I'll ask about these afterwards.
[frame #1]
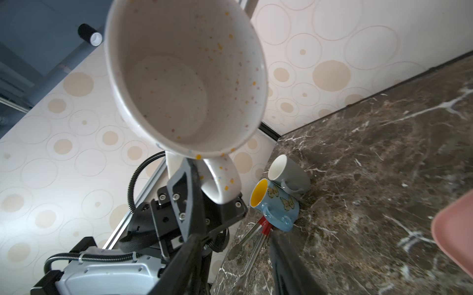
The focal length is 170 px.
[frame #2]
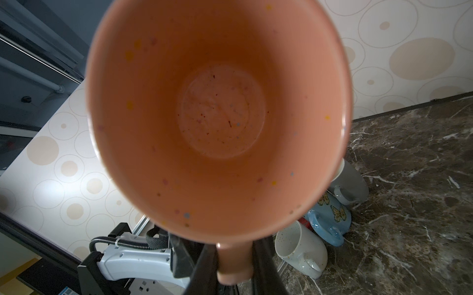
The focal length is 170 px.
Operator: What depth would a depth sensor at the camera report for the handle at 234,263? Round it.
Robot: 3 in.
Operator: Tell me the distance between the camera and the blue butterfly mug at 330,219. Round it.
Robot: 15 in.
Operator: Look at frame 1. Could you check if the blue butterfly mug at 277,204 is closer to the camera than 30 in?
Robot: Yes.
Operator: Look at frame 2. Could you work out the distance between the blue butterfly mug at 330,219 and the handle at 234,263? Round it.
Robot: 15 in.
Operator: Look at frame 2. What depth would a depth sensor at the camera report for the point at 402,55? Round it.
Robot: 15 in.
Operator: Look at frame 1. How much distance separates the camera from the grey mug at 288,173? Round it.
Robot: 17 in.
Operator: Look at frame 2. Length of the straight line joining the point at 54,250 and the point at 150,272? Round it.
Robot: 26 in.
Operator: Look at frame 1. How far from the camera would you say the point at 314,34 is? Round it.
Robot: 17 in.
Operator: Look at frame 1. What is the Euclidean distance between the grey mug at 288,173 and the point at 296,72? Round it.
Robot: 13 in.
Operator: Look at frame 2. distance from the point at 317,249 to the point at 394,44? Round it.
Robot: 19 in.
